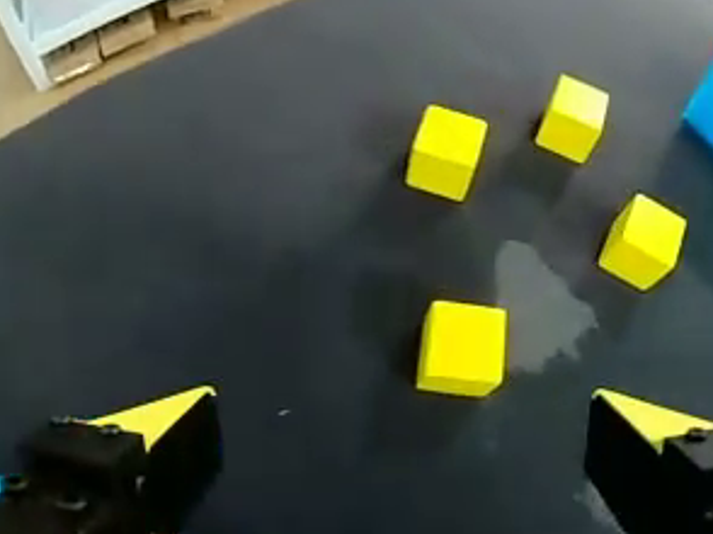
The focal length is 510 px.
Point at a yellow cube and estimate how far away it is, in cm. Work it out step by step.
Location: (461, 333)
Edges: (423, 345), (505, 355)
Apparent span = √((505 - 423)² + (355 - 345)²) = 83 px
Actual span ≈ 3.2 cm
Depth = focal length · actual span / apparent span = 510 · 3.2 / 83 = 19.7 cm
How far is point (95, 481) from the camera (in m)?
0.06
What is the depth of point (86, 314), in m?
0.20
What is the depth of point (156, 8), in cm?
133.7
